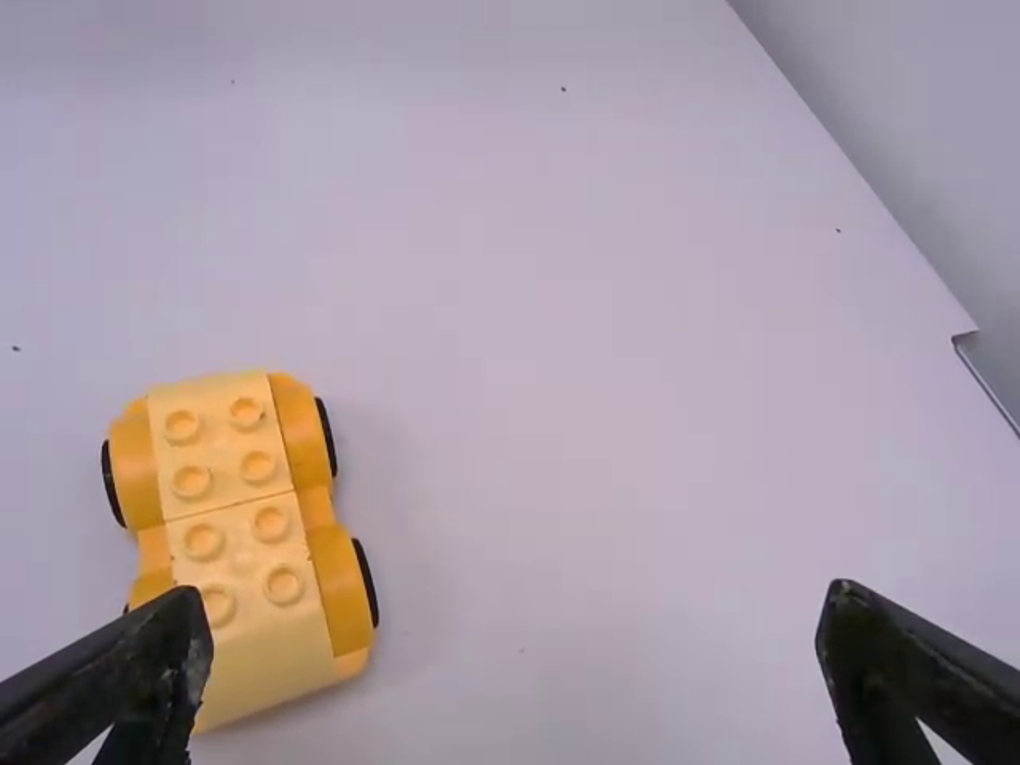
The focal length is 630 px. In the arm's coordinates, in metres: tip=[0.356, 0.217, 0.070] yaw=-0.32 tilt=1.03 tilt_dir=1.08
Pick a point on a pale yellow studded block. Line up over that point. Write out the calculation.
Pale yellow studded block: pixel (217, 442)
Where the gripper would land: (422, 695)
Gap right in the image ≈ -0.063 m
Gap up in the image ≈ 0.055 m
Image right, in the arm's axes = (cos(yaw), sin(yaw)) = (cos(-0.32), sin(-0.32)) = (0.949, -0.315)
Image up, in the arm's axes = (-sin(yaw), cos(yaw)) = (0.315, 0.949)
Move = gap right × image right + gap up × image up = -0.063 × (0.949, -0.315) + 0.055 × (0.315, 0.949) = (-0.042, 0.072) m
Target = tip + move = (0.356, 0.217) + (-0.042, 0.072) = (0.314, 0.289) m
Distance to move = √((-0.042)² + 0.072²) = 0.083 m
Lined up before the move (within 0.02 m)? 0.083 ≥ 0.02, so no
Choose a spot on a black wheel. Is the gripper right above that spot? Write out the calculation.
Black wheel: pixel (104, 461)
Where the gripper would land: (422, 695)
Gap right in the image ≈ -0.093 m
Gap up in the image ≈ 0.052 m
Image right, in the arm's axes = (cos(yaw), sin(yaw)) = (cos(-0.32), sin(-0.32)) = (0.949, -0.315)
Image up, in the arm's axes = (-sin(yaw), cos(yaw)) = (0.315, 0.949)
Move = gap right × image right + gap up × image up = -0.093 × (0.949, -0.315) + 0.052 × (0.315, 0.949) = (-0.072, 0.079) m
Target = tip + move = (0.356, 0.217) + (-0.072, 0.079) = (0.284, 0.296) m
Distance to move = √((-0.072)² + 0.079²) = 0.107 m
Lined up (within 0.02 m)? 0.107 ≥ 0.02, so no
